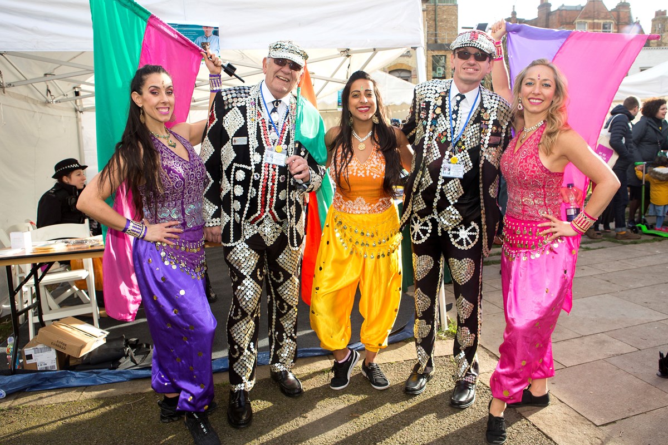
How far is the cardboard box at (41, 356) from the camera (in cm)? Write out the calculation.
Edge pixels: (21, 357), (68, 357)
Physical size ~ 32.9 cm
Apparent size = 68 - 21 = 47 px
Focal length ~ 470 px
Distance from the camera = focal length * physical size / apparent size = 470 * 32.9 / 47 = 329.0 cm
